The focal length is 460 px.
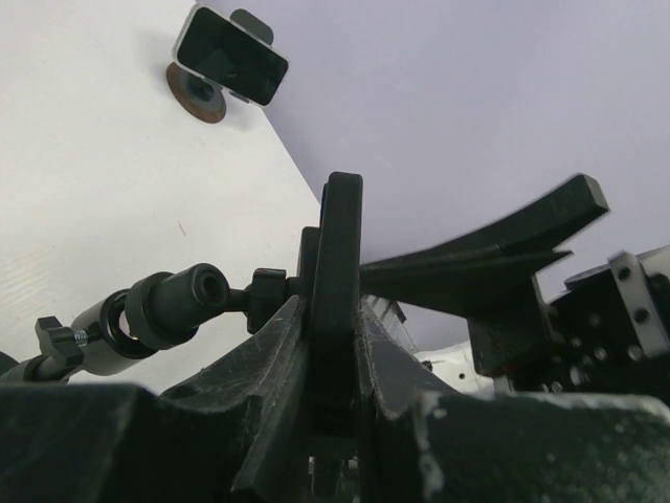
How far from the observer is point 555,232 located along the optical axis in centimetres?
20.1

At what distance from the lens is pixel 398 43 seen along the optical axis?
2.211 feet

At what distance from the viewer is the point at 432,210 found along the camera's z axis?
0.747 metres

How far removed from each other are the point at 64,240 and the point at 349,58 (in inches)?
19.55

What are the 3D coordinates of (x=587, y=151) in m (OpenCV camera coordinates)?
(0.361, -0.143, 0.637)

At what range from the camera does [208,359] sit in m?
0.465

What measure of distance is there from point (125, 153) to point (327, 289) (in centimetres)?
43.4

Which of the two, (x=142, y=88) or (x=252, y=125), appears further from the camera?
(x=252, y=125)

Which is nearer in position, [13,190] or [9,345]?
[9,345]

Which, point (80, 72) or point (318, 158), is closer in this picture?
point (80, 72)

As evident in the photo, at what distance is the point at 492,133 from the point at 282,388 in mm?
672

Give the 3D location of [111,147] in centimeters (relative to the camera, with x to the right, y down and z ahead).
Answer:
(-23.1, -10.8, 47.5)

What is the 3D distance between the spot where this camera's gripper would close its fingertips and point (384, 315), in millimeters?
656

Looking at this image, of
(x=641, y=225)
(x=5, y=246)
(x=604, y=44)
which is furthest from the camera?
(x=641, y=225)

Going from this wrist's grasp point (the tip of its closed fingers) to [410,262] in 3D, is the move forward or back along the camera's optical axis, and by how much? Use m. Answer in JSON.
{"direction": "forward", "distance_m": 0.072}

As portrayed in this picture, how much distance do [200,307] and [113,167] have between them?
1.275 ft

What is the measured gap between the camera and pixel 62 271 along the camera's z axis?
38.2cm

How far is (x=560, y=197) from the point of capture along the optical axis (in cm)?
20.3

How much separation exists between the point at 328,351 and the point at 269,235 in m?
0.517

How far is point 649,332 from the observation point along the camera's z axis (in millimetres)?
172

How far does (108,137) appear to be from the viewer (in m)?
0.477

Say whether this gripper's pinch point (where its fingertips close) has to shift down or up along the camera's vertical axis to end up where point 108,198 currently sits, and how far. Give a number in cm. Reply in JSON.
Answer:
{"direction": "up", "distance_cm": 7.0}

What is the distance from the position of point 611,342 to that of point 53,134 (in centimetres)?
47.1

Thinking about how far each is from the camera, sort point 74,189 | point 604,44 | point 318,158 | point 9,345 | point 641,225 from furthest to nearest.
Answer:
point 318,158, point 641,225, point 604,44, point 74,189, point 9,345

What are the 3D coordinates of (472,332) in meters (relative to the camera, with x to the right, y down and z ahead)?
(0.077, 0.045, 0.250)

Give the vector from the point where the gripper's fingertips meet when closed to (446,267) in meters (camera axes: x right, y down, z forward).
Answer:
(0.054, -0.010, 0.069)

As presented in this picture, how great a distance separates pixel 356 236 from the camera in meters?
0.141
